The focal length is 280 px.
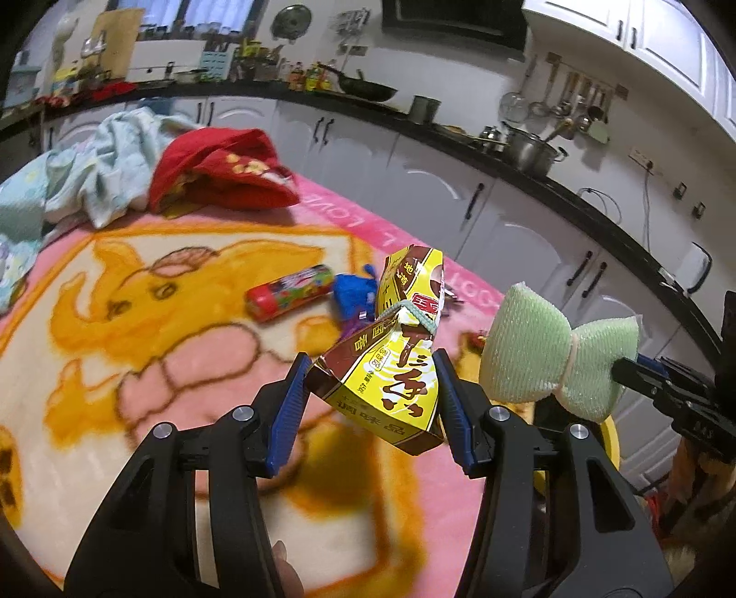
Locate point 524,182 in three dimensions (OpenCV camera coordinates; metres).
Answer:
(0.458, -0.321, 0.692)

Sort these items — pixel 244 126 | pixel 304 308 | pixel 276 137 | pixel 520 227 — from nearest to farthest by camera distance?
pixel 304 308
pixel 520 227
pixel 244 126
pixel 276 137

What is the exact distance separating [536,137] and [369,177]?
2.300 feet

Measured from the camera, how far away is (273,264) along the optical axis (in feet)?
1.02

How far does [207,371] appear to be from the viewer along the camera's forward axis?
0.18 meters

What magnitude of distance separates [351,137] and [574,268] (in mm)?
962

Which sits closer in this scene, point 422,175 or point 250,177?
point 250,177

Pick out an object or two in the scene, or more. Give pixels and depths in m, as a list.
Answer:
- crushed yellow-and-brown carton [382,368]: 0.098 m
- red printed roll [290,297]: 0.247 m
- pink blanket [138,368]: 0.158 m
- blue scrap [352,295]: 0.260 m

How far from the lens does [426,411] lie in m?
0.09

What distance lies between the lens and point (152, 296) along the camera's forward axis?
0.21 m

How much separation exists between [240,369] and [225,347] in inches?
1.00

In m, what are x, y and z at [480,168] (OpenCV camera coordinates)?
(0.352, -0.385, 0.773)

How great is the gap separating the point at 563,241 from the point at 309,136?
115.3cm

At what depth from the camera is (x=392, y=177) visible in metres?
0.99

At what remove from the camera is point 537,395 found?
0.16 meters

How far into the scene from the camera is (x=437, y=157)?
856 mm

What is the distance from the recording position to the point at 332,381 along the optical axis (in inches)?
3.63

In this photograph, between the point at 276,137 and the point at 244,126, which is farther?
the point at 276,137
